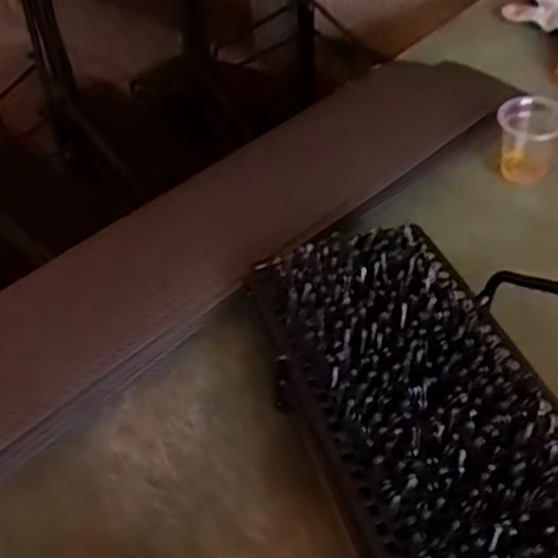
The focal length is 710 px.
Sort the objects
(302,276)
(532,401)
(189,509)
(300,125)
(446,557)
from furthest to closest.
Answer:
1. (300,125)
2. (302,276)
3. (189,509)
4. (532,401)
5. (446,557)

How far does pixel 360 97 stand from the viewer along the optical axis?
835mm

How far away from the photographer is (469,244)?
678mm

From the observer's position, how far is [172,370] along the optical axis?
555mm

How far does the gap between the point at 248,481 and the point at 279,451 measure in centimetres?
3.1

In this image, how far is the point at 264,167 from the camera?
0.766 meters

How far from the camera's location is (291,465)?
19.01 inches

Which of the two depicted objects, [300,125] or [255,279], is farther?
[300,125]

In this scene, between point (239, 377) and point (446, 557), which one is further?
point (239, 377)

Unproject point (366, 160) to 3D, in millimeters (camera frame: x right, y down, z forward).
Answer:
(106, -143, 861)

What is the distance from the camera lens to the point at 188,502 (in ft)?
1.544

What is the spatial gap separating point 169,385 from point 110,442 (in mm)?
63

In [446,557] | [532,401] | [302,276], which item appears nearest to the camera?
[446,557]

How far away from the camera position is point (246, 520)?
0.457 metres

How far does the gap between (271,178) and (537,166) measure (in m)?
0.277

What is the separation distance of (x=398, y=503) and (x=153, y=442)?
7.94 inches

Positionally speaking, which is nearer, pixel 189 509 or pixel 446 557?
pixel 446 557

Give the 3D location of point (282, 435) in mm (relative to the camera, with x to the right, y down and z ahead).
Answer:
(3, 112, 503)

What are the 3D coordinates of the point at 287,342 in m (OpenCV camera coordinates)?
(0.006, 0.044, 0.490)

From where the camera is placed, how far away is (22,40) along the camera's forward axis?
2.619 meters

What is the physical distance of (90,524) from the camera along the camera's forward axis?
45.8 cm

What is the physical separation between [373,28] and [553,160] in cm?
91.6

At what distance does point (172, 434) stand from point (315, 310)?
0.457 feet
